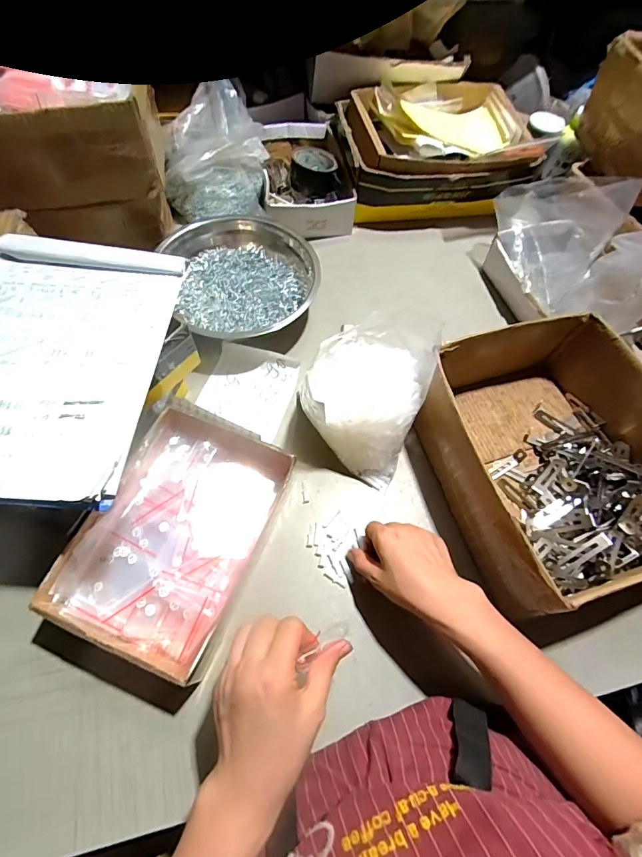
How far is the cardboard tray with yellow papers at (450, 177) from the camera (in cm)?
79.9
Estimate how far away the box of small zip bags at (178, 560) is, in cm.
47.2
